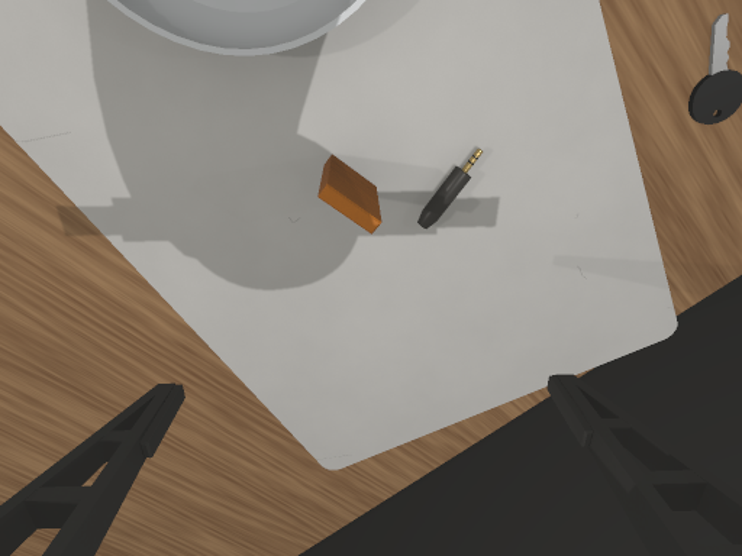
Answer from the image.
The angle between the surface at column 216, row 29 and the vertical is 45°.
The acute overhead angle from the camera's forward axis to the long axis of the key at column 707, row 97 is 31°.
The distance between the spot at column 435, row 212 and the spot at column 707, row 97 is 147 mm.
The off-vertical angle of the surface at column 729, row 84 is 90°.
